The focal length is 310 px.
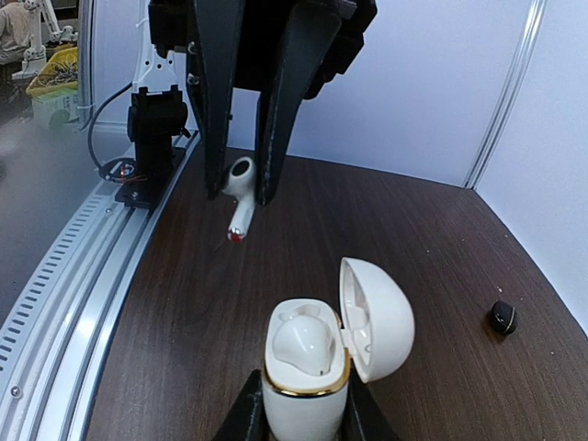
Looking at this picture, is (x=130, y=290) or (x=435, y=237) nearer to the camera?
(x=130, y=290)

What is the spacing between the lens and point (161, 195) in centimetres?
43.7

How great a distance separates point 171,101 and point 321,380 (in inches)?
17.20

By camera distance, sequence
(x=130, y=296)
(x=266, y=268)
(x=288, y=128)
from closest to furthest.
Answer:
(x=288, y=128), (x=130, y=296), (x=266, y=268)

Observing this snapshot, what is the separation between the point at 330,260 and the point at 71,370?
0.33 m

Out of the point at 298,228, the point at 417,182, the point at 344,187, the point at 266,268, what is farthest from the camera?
the point at 417,182

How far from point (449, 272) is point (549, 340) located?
8.16 inches

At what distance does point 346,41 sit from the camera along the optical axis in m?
0.13

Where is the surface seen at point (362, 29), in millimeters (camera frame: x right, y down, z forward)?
(30, -88, 126)

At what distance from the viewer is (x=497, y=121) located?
67.7 centimetres

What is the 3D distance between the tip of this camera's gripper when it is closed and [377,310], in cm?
4.0

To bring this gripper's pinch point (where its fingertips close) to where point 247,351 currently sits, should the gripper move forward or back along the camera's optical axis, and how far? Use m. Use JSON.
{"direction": "forward", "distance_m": 0.185}

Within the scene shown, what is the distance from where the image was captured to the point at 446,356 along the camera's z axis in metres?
0.31

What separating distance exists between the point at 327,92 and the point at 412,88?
19.8 cm

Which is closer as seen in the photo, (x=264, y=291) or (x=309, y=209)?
(x=264, y=291)

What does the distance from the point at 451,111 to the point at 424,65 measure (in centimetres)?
14.0

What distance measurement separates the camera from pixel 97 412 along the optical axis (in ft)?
0.61

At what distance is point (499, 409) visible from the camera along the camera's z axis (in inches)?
9.93

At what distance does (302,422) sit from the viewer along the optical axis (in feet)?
0.20

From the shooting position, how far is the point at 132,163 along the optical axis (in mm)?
495

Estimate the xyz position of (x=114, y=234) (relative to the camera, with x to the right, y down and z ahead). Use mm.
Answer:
(-238, 21, 355)

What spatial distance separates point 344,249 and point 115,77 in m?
0.60

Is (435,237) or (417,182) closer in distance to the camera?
(435,237)

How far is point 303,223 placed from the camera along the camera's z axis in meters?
0.46

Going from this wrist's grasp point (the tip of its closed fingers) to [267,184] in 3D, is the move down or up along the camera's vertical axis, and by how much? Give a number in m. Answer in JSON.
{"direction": "up", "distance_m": 0.066}

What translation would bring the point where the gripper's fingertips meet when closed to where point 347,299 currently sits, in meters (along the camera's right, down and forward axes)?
(0.014, -0.029, 0.003)

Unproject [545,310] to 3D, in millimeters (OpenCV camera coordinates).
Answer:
(421, 157, 400)
